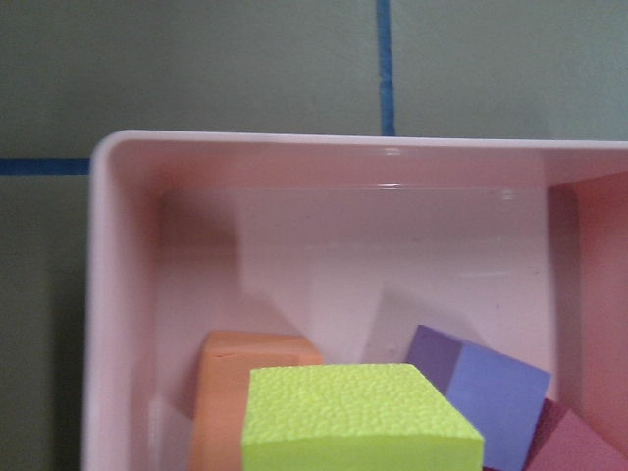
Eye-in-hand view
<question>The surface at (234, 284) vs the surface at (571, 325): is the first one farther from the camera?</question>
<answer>No</answer>
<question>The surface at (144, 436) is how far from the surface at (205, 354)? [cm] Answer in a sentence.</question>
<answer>That's roughly 8.0 centimetres.</answer>
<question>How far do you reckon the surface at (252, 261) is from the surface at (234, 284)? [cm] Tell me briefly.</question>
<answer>About 1.9 centimetres apart.</answer>
